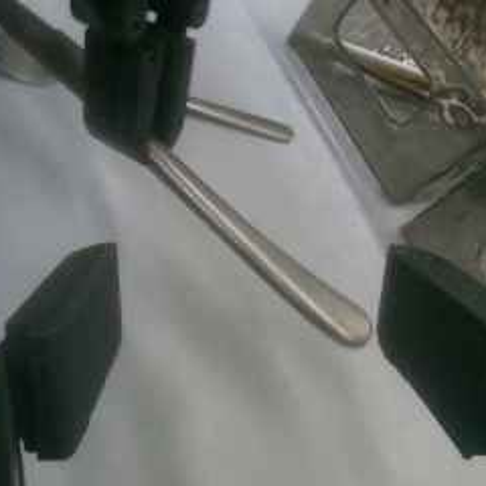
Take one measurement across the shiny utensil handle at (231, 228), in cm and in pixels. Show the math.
Actual size ≈ 9.3 cm
Edge pixels: (154, 164), (366, 340)
Size in the image = √((366 − 154)² + (340 − 164)²) = 276 px
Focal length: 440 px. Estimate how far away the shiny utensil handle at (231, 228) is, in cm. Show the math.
Depth = focal length × actual size / size in the image = 440 × 9.3 / 276 = 14.8 cm
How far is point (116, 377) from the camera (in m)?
0.15
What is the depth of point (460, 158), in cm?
23.0
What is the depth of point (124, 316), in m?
0.17
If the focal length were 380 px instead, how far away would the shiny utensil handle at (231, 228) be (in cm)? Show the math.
Depth = focal length × actual size / size in the image = 380 × 9.3 / 276 = 12.8 cm
